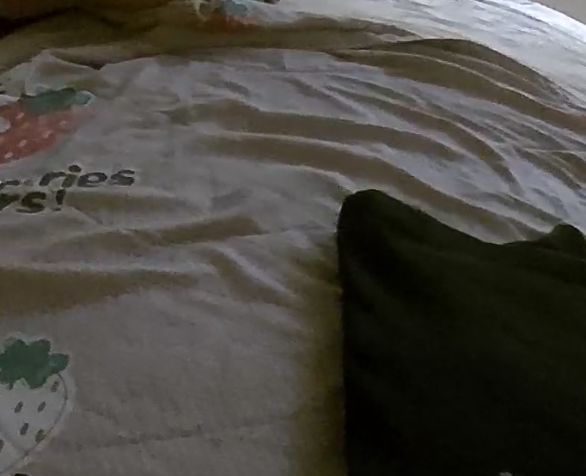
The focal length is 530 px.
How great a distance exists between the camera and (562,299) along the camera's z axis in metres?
0.293

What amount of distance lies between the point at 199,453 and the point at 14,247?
15.1cm

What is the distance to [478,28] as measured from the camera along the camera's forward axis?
34.80 inches

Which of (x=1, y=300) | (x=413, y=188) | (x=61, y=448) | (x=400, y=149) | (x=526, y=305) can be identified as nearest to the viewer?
(x=61, y=448)

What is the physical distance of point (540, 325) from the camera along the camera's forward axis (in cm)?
27.0

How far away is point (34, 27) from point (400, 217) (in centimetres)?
42.5

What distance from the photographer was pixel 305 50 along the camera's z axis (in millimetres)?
528

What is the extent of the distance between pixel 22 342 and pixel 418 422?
0.173 metres

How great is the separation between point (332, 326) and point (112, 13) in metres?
0.429

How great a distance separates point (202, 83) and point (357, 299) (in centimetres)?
26.4

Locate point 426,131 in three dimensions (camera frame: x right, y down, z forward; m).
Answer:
(0.115, -0.094, 0.443)

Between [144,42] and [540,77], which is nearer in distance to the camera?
[144,42]

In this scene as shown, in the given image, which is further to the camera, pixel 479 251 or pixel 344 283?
pixel 479 251

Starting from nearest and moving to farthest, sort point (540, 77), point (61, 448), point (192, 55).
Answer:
1. point (61, 448)
2. point (192, 55)
3. point (540, 77)

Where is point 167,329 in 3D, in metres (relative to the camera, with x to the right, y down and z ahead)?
(-0.057, 0.040, 0.232)

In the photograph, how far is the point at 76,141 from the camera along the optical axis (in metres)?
0.346

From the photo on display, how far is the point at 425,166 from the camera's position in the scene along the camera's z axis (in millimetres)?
393

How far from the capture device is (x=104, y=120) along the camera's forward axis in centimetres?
37.1

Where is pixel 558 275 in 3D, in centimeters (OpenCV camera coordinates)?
(16.9, 1.7, 30.8)

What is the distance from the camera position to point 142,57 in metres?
0.460

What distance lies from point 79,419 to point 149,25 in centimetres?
43.1

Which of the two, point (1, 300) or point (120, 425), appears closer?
point (120, 425)

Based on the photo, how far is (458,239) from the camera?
11.96 inches
